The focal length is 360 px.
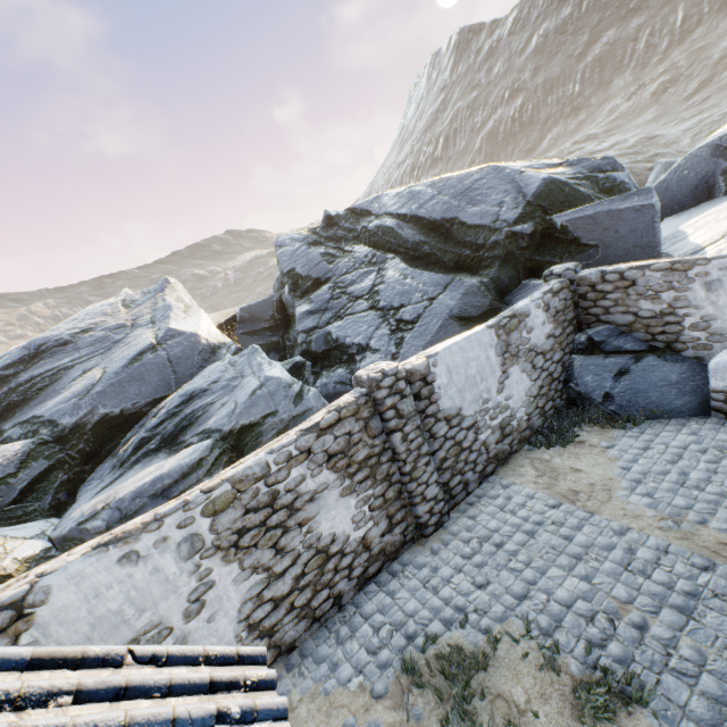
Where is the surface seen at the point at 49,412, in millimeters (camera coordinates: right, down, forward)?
(-9802, 1542, 11344)

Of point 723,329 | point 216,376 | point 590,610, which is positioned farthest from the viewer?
point 216,376

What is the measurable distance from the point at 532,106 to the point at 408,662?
83844 mm

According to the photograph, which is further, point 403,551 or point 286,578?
point 403,551

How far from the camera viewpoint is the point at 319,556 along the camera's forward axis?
559 cm

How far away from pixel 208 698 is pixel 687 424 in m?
8.94

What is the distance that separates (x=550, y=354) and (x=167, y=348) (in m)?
12.2

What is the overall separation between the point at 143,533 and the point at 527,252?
11570 mm

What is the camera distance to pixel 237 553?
4.92 m

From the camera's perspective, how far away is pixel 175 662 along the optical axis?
6.36 feet

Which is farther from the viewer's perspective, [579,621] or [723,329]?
[723,329]

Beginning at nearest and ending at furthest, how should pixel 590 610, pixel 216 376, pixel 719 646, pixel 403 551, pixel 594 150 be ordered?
pixel 719 646 < pixel 590 610 < pixel 403 551 < pixel 216 376 < pixel 594 150

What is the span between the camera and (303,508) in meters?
5.40

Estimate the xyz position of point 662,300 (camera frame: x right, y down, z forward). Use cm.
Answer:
(626, -132, 761)

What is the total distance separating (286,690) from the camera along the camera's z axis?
4.95 meters

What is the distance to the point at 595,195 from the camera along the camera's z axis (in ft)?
41.3

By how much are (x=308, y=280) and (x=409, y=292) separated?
5.00m

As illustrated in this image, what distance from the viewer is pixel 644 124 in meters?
40.7

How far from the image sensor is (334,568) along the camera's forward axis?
5746 mm

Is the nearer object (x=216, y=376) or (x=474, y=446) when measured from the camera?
(x=474, y=446)

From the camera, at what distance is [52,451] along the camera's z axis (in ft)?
34.6

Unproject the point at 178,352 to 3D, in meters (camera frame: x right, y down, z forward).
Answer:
(-6.61, -0.39, 13.02)

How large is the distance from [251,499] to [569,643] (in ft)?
14.2
